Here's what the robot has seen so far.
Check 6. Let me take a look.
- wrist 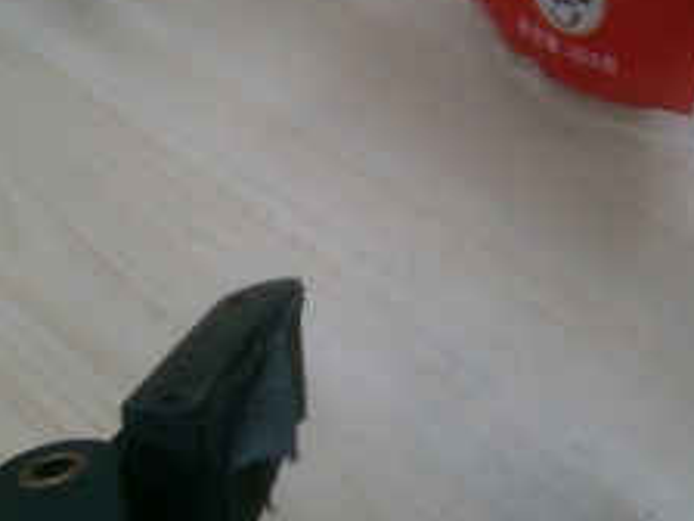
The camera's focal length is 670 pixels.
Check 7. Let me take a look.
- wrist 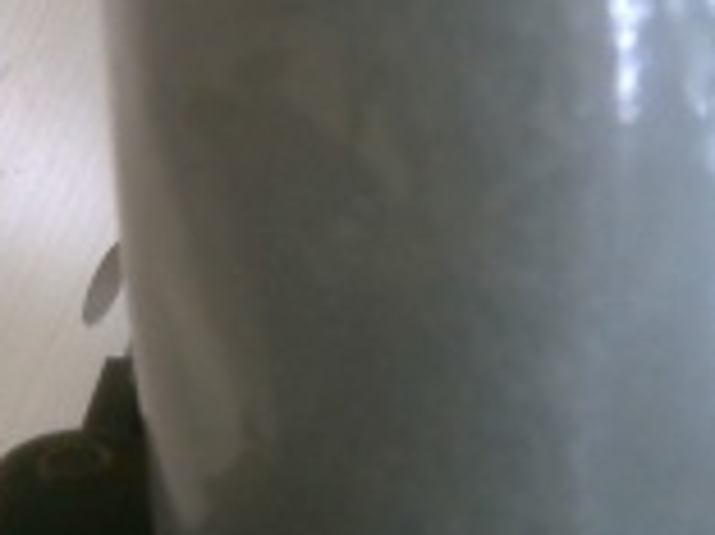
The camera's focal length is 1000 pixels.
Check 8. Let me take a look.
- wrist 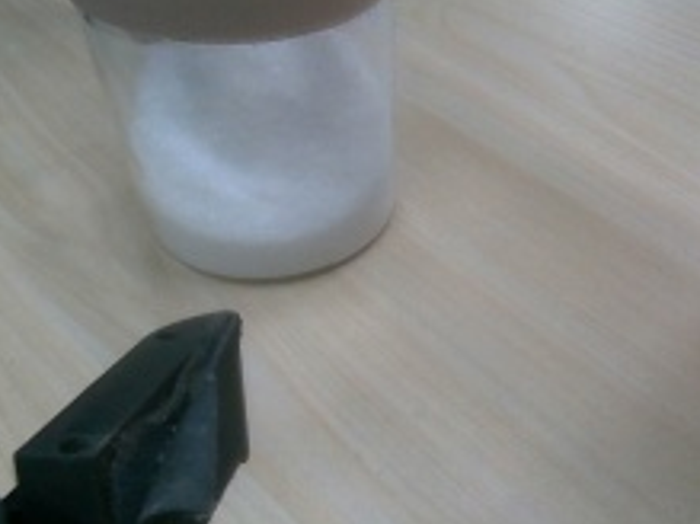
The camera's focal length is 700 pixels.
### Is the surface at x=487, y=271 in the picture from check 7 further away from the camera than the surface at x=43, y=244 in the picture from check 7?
no

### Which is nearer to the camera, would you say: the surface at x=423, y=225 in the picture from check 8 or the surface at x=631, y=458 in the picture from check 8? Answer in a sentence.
It looks like the surface at x=631, y=458 in the picture from check 8 is nearer.

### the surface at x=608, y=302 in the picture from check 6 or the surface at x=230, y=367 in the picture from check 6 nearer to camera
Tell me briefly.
Closer: the surface at x=230, y=367 in the picture from check 6

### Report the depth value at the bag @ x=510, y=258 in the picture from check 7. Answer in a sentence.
It's about 6 cm away.

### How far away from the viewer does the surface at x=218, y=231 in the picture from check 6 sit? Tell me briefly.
19 cm from the camera.

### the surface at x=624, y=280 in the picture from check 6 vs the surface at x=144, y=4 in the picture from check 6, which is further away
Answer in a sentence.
My answer is the surface at x=144, y=4 in the picture from check 6.

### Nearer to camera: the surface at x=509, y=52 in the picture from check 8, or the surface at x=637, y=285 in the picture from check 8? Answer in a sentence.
The surface at x=637, y=285 in the picture from check 8 is closest.

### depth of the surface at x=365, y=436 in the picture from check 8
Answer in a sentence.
I'd estimate 17 cm.

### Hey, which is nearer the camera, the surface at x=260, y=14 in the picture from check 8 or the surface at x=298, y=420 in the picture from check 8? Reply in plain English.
The surface at x=260, y=14 in the picture from check 8, I think.

